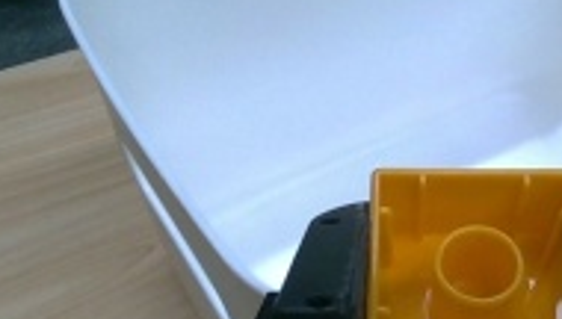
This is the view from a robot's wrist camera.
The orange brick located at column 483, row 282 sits 0.102 meters from the camera.
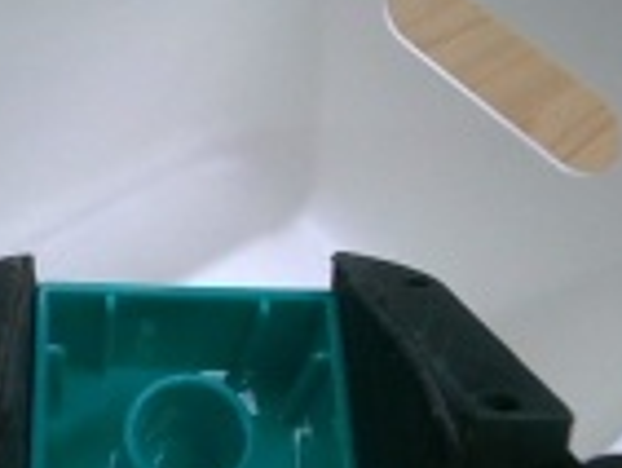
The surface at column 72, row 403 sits 0.098 meters from the camera.
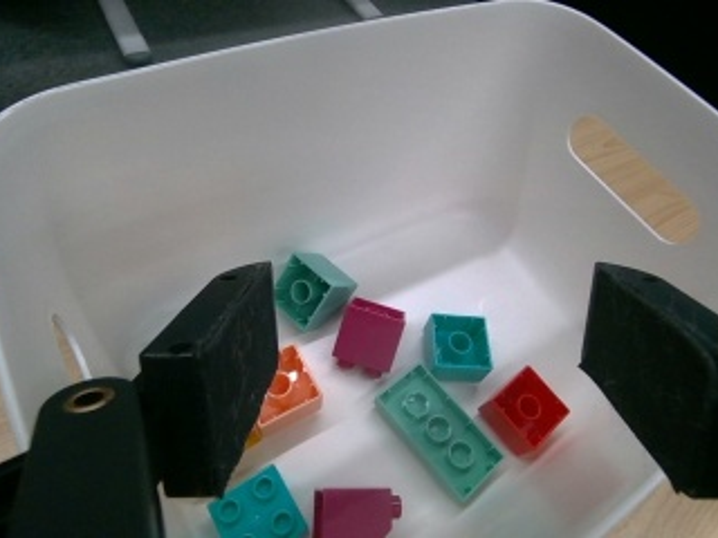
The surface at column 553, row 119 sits 0.264 meters from the camera.
